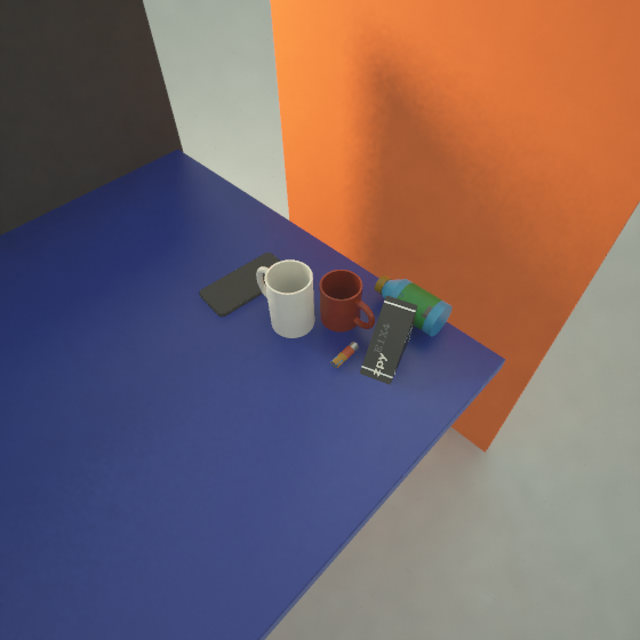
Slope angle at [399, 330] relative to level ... 39°
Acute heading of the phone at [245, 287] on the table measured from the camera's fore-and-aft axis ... 51°
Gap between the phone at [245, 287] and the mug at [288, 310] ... 0.028 m
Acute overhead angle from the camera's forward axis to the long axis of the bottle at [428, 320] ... 46°
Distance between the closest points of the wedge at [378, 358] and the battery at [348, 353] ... 0.017 m
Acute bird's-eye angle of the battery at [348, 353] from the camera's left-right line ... 46°
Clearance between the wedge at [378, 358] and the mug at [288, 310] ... 0.101 m
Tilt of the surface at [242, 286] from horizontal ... 0°
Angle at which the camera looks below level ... 51°
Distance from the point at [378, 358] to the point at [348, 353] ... 0.047 m
